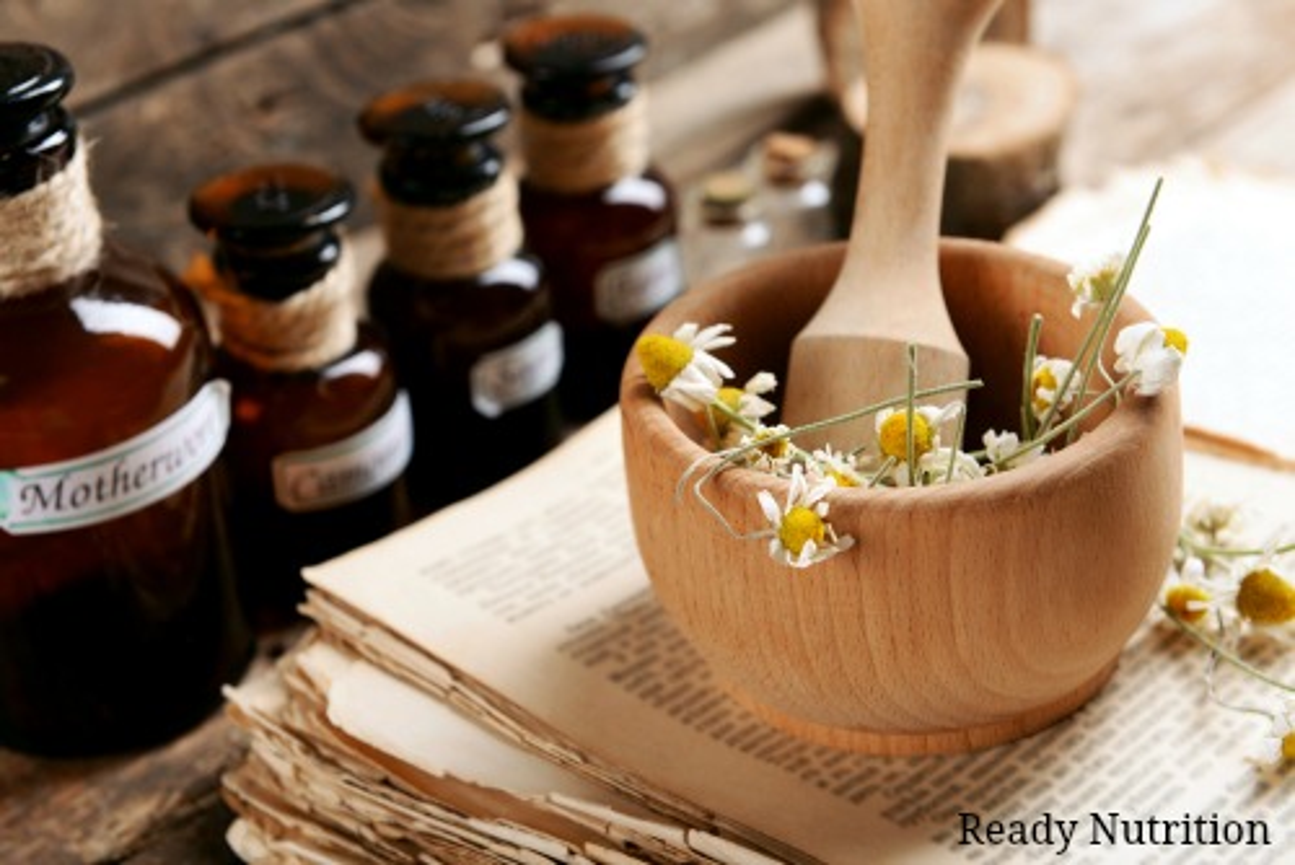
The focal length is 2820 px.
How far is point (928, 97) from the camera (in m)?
0.59
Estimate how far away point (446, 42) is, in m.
0.90
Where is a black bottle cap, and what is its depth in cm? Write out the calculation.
Location: (273, 224)
Endpoints: (190, 218), (340, 221)
Span in the image = √((340 - 190)² + (221 - 218)²) = 150 px
Actual span ≈ 3.5 cm
Depth = focal length × actual span / span in the image = 2820 × 3.5 / 150 = 65.8 cm
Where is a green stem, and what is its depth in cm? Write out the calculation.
Location: (1117, 293)
Endpoints: (1068, 438), (1161, 179)
Span in the image = √((1161 - 1068)² + (438 - 179)²) = 275 px
Actual span ≈ 5.6 cm
Depth = focal length × actual span / span in the image = 2820 × 5.6 / 275 = 57.4 cm
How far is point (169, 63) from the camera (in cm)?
81.6
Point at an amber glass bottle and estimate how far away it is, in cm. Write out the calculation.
Location: (299, 381)
Endpoints: (273, 169), (293, 615)
Span in the image = √((293 - 273)² + (615 - 169)²) = 446 px
Actual span ≈ 10.7 cm
Depth = focal length × actual span / span in the image = 2820 × 10.7 / 446 = 67.7 cm
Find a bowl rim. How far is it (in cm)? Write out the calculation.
Location: (982, 488)
Endpoints: (620, 405), (1169, 420)
Span in the image = √((1169 - 620)² + (420 - 405)²) = 549 px
Actual span ≈ 10.7 cm
Depth = focal length × actual span / span in the image = 2820 × 10.7 / 549 = 55.0 cm
